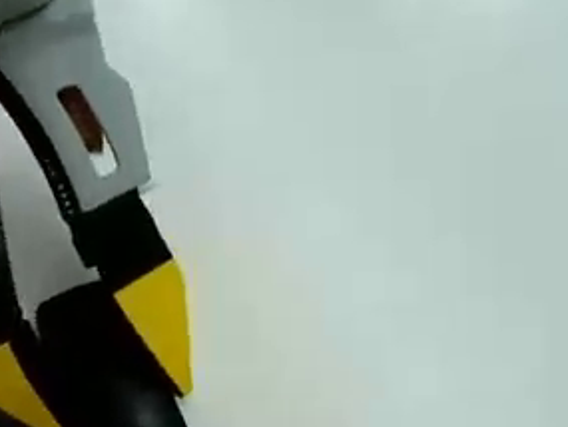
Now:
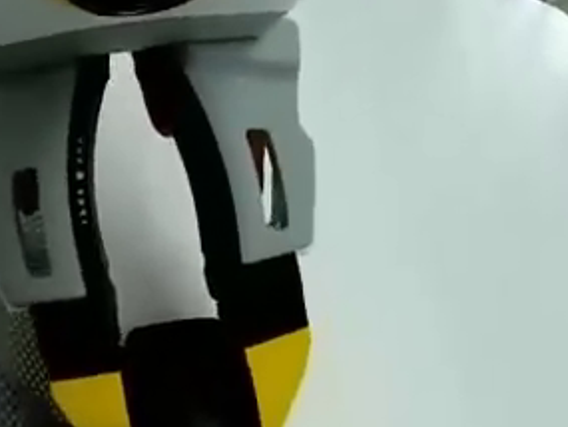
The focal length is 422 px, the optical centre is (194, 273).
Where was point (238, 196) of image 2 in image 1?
[63, 153]
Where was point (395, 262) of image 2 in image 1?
[314, 175]
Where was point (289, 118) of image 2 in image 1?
[97, 67]
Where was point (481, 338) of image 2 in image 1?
[426, 234]
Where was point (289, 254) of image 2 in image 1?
[130, 193]
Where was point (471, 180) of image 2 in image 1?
[393, 76]
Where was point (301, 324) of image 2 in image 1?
[164, 258]
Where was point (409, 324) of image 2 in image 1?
[338, 235]
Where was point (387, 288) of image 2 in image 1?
[308, 204]
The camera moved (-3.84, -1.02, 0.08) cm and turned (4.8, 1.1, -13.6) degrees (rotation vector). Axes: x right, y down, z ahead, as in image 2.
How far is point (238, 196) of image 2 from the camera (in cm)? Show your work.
Match in image 1: (63, 153)
Lens distortion: too large to triangulate
Depth by eye ~ 10.1 cm
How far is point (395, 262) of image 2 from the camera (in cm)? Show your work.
Match in image 1: (314, 175)
Lens distortion: too large to triangulate
Depth by eye ~ 18.7 cm
